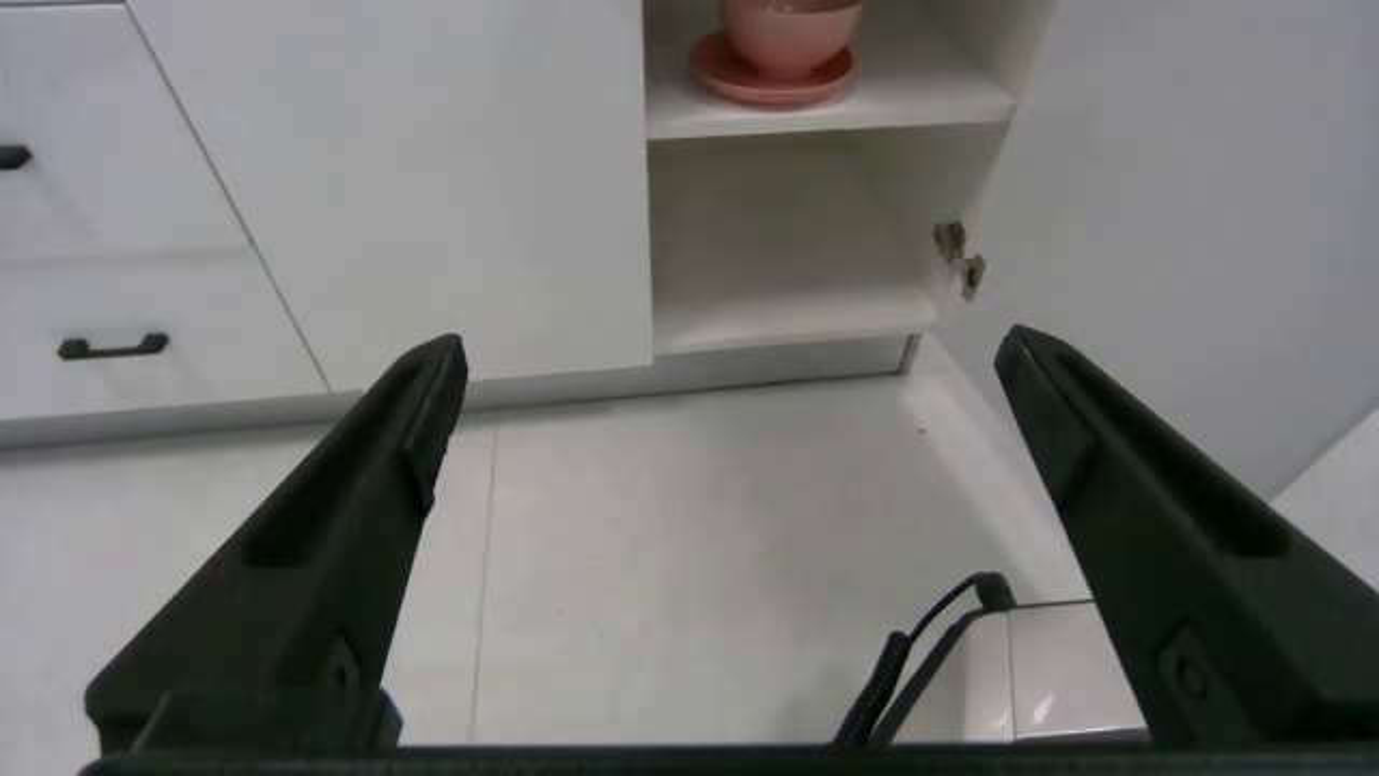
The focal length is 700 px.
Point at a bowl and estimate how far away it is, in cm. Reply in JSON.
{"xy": [787, 33], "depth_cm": 65.1}
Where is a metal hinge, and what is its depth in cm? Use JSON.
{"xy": [951, 233], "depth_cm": 81.7}
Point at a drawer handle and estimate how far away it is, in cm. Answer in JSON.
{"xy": [74, 352], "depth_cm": 70.8}
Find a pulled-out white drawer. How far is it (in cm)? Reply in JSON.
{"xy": [145, 333], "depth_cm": 71.8}
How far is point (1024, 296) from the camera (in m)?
0.724
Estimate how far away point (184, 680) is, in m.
0.065
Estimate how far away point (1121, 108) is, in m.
0.573
